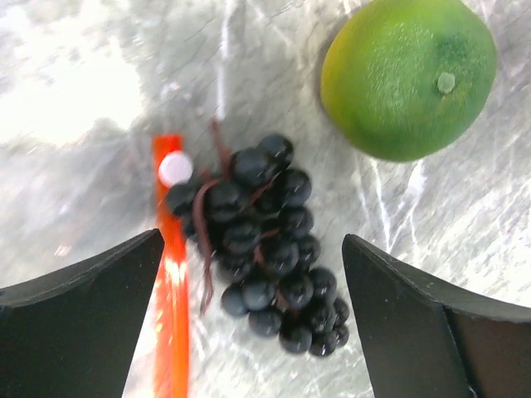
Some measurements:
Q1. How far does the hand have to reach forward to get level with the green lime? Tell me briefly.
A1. Roughly 3.5 cm.

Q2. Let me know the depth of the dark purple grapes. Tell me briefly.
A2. 16.3 cm from the camera.

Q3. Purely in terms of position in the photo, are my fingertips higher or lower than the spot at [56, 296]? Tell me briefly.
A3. In the photo, the fingertips appear higher than the spot at [56, 296].

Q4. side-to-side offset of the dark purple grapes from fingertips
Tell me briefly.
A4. 1.1 cm right.

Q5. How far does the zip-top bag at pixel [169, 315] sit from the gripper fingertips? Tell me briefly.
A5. That's about 7.8 cm.

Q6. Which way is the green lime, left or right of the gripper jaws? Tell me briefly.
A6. From what I can see, right.

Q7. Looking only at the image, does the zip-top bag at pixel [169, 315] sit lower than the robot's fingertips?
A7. Yes.

